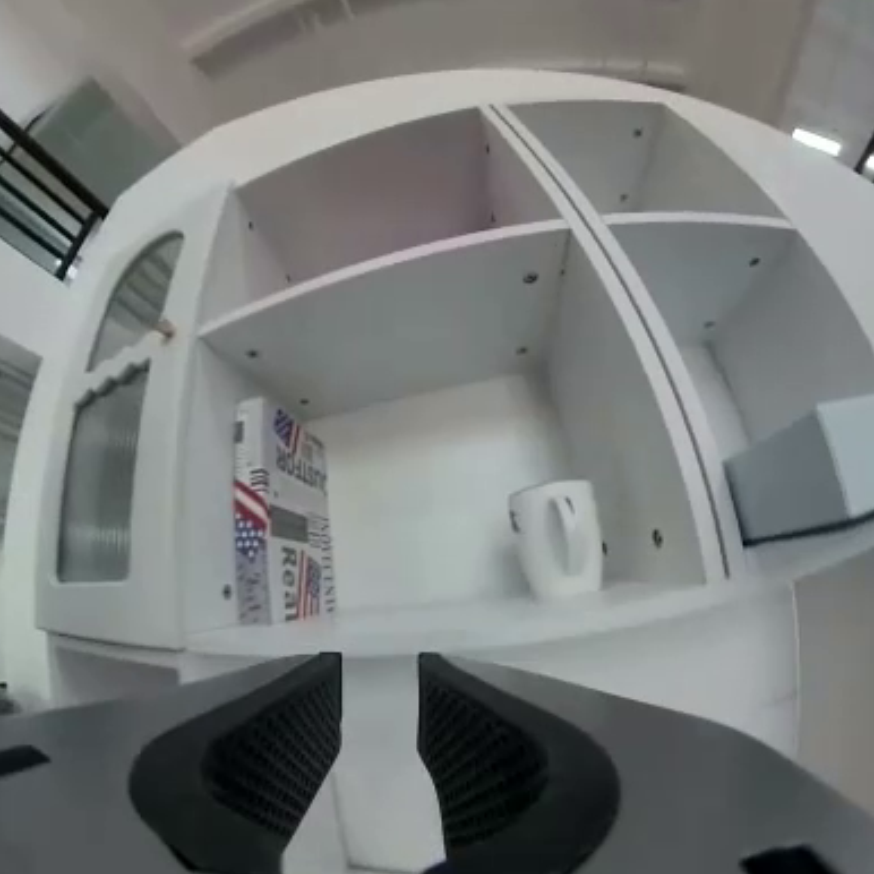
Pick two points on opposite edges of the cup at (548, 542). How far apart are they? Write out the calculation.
Actual span ≈ 7.2 cm
Edge pixels: (516, 549), (601, 532)
Span in the image = √((601 − 516)² + (549 − 532)²) = 87 px
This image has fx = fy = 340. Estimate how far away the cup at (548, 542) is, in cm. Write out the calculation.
Depth = focal length × actual span ÷ span in the image = 340 × 7.2 ÷ 87 = 28.1 cm
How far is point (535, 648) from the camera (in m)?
0.393
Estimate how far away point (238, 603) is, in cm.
31.9
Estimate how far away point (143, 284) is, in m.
0.408
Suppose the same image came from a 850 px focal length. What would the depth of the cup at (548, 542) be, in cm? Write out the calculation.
Depth = focal length × actual span ÷ span in the image = 850 × 7.2 ÷ 87 = 70.3 cm
